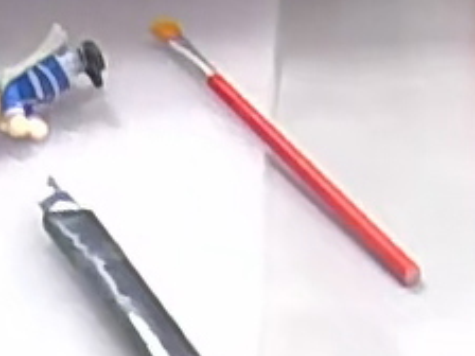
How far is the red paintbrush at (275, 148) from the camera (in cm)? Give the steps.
Edges: (155, 21), (417, 287)
Physical span parallel to the image plane ≈ 12.8 cm
Apparent span = √((417 − 155)² + (287 − 21)²) = 373 px
Focal length ≈ 1250 px
Distance from the camera = focal length × physical span / apparent span = 1250 × 12.8 / 373 = 42.9 cm
